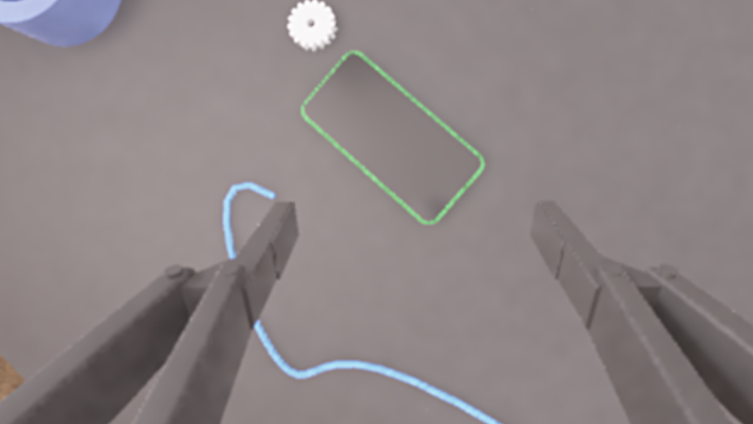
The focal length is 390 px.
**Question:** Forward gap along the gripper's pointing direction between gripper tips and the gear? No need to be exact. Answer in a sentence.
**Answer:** The gripper's remaining advance to be level with the gear is 24 cm.

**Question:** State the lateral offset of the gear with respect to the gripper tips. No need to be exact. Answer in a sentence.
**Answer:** The lateral offset of the gear from the gripper fingertips is 9 cm left.

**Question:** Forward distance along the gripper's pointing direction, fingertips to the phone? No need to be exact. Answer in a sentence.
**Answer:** Along where the gripper points, the separation between its tips and the phone is 18 cm.

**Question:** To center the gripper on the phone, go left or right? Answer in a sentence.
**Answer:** To center on the phone, the arm must translate left.

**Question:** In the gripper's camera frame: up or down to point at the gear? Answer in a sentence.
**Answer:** To point straight at the gear, the robot's hand shifts in its camera picture up.

